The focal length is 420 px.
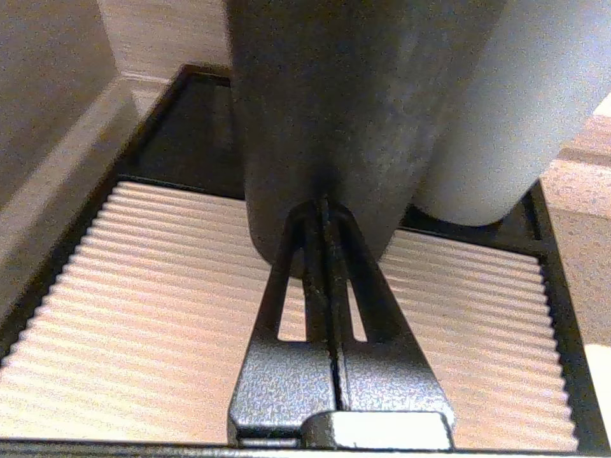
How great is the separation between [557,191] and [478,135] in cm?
17.9

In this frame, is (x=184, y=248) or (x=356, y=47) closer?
(x=356, y=47)

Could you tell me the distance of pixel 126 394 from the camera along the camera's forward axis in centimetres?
14.0

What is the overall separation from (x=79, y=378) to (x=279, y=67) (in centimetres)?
12.3

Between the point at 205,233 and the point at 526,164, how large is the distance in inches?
5.31

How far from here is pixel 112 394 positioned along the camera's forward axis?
0.14 metres

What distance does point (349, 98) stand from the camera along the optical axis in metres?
0.10

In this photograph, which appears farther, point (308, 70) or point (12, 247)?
point (12, 247)

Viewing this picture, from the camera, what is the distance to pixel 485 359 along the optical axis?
161mm

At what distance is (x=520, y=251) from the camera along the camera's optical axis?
19.2 cm

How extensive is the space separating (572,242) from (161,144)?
272 millimetres

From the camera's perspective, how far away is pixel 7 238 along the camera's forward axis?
20.4 centimetres

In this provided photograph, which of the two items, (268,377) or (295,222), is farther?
(295,222)

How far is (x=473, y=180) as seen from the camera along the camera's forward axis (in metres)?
0.17

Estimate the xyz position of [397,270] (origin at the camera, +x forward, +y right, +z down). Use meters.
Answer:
(0.182, 0.039, 0.018)

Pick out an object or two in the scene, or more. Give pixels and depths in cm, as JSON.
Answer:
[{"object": "dark cup", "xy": [323, 96], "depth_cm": 9.8}]

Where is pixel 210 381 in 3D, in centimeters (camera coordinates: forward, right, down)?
(14.7, -3.4, 5.5)

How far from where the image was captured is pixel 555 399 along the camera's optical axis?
154mm
